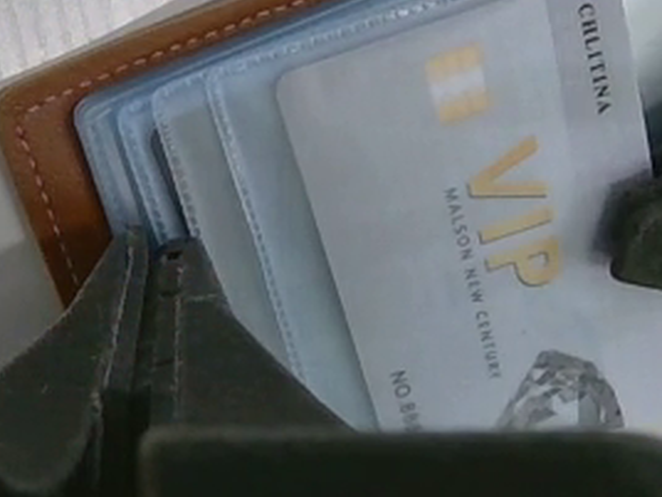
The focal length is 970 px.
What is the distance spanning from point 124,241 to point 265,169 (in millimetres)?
25

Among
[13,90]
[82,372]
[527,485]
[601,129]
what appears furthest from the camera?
[601,129]

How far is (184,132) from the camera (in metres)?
0.142

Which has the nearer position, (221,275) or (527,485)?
(527,485)

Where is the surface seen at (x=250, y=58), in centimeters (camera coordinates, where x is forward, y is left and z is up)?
(14.3, 1.2, 2.9)

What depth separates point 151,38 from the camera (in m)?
0.142

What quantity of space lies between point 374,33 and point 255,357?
6.8cm

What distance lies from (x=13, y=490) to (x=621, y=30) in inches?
5.27

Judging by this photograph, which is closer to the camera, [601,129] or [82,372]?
[82,372]

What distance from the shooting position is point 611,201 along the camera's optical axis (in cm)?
16.6

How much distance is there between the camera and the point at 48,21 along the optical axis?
134 millimetres

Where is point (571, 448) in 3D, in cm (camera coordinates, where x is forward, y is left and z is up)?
(3.6, -0.8, -0.7)

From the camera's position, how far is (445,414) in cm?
17.3

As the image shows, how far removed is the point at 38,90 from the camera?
0.135 meters

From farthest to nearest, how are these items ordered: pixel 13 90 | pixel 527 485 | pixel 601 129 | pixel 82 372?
pixel 601 129, pixel 13 90, pixel 82 372, pixel 527 485

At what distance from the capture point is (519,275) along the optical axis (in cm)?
16.6

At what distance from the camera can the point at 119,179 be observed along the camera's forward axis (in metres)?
0.143

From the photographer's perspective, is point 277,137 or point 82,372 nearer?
point 82,372

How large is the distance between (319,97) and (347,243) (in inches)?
0.95

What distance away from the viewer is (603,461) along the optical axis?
36 mm

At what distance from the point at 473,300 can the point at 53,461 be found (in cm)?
10.7

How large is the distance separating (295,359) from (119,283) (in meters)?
0.051

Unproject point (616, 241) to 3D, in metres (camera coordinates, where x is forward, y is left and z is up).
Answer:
(0.166, -0.046, 0.002)
